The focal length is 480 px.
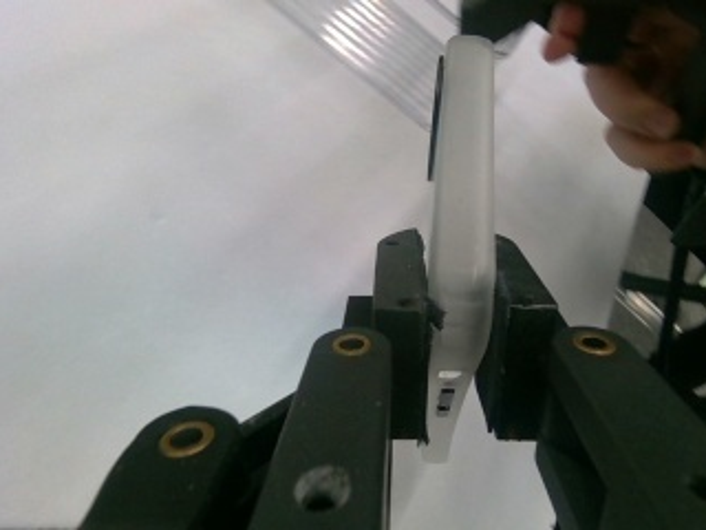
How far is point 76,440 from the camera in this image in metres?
0.18

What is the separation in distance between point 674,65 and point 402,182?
15.2 centimetres

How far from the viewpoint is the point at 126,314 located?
0.20 metres

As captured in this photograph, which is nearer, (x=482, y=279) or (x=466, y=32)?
(x=482, y=279)

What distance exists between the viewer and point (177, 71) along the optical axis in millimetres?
265

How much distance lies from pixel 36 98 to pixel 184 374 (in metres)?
0.14

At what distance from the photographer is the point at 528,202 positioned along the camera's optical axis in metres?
0.33

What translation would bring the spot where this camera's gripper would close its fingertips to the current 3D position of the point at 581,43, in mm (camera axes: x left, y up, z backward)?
(-69, 88, -67)

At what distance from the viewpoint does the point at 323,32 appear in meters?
0.32

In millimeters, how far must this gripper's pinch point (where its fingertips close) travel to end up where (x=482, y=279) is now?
38

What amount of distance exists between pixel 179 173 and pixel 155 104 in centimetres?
4.1

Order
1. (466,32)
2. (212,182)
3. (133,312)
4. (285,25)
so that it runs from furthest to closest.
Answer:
(285,25)
(212,182)
(133,312)
(466,32)

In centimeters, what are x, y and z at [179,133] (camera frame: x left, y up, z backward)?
(8.7, 6.6, -25.0)

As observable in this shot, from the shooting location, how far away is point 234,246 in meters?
0.23

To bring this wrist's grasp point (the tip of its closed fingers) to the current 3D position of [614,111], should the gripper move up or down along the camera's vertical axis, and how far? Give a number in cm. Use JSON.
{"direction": "up", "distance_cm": 7.4}

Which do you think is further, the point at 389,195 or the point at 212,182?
the point at 389,195

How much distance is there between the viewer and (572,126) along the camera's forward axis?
397mm

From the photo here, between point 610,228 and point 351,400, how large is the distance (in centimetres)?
36.6

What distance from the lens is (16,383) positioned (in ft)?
0.59

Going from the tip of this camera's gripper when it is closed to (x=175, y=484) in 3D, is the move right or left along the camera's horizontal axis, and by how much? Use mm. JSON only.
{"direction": "left", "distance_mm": 37}

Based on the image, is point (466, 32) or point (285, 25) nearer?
point (466, 32)

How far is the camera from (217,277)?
0.23 meters

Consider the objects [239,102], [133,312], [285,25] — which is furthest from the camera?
[285,25]

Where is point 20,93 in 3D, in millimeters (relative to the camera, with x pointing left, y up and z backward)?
(149, 77, -228)

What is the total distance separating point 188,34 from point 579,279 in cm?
29.1

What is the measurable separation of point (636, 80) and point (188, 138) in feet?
0.72

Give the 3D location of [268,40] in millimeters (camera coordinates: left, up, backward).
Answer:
(52, 138, -300)
